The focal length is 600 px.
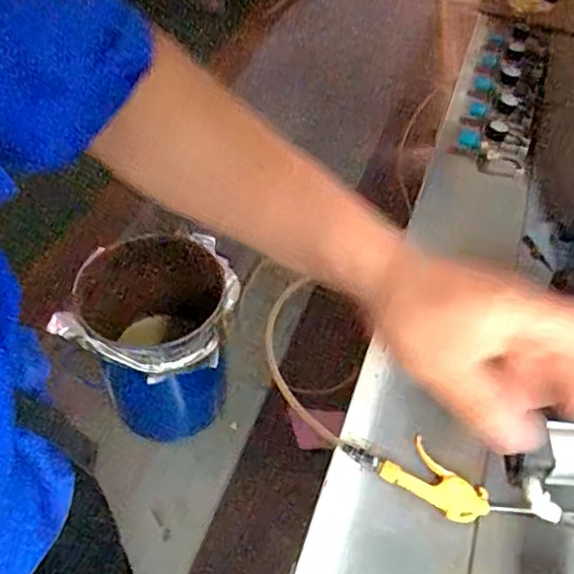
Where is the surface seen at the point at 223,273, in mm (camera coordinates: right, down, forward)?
(-130, -28, 1227)

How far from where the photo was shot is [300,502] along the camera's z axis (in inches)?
48.07

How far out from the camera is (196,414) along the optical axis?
1.33 m

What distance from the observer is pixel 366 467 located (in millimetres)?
788

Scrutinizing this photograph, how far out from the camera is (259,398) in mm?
1317

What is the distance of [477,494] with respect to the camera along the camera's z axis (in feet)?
2.46

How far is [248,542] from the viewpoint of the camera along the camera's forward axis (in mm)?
1199

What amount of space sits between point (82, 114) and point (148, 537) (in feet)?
3.32

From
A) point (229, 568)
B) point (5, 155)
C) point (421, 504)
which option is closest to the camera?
point (5, 155)

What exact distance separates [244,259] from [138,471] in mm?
510

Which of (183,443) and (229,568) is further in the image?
(183,443)

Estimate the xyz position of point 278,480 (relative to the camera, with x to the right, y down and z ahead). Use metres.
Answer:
(-0.018, 0.402, 1.246)

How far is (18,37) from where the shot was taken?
0.40m

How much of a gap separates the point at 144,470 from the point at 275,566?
1.125 feet

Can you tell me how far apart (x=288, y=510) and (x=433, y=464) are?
1.683 feet

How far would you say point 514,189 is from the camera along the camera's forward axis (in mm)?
1050

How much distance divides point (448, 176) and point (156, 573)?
929 millimetres

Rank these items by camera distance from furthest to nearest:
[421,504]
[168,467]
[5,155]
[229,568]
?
1. [168,467]
2. [229,568]
3. [421,504]
4. [5,155]

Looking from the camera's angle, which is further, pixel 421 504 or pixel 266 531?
pixel 266 531

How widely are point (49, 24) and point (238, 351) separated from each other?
1.00 m

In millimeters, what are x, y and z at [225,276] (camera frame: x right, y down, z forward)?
(-126, -22, 1227)

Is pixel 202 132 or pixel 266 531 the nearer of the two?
pixel 202 132

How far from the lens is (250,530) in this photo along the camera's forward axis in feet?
3.97
